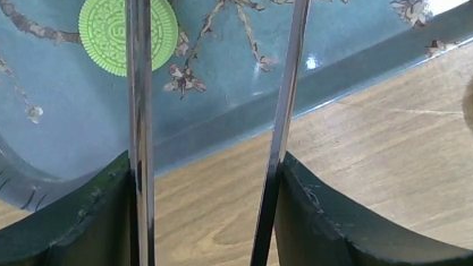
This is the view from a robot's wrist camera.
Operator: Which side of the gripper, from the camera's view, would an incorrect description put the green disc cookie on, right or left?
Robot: right
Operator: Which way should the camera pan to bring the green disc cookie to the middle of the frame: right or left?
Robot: left
